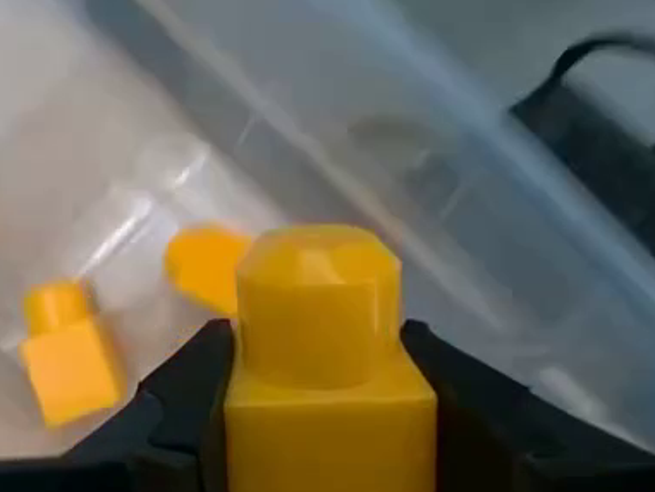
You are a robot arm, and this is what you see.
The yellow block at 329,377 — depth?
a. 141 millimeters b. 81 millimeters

b. 81 millimeters

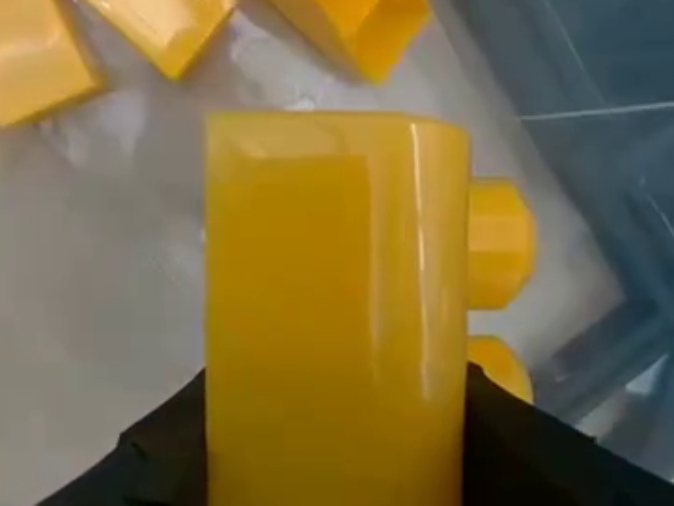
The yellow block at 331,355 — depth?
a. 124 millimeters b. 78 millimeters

b. 78 millimeters

